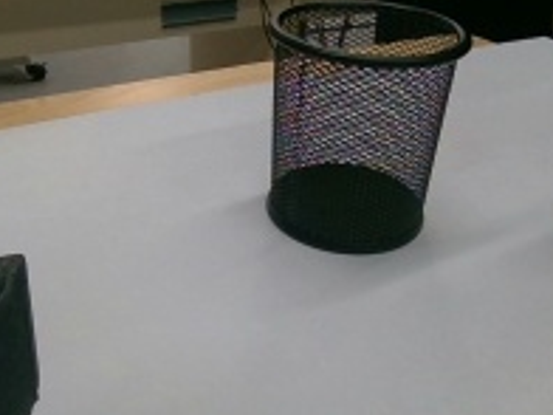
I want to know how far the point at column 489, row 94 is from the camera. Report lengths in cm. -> 49.9 centimetres
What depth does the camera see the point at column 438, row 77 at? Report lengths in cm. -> 26.4 centimetres
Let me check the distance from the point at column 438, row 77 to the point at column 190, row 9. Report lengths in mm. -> 1367 millimetres
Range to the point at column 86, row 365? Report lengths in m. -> 0.224 metres
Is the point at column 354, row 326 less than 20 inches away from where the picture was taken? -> yes
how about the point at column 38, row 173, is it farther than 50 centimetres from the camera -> no
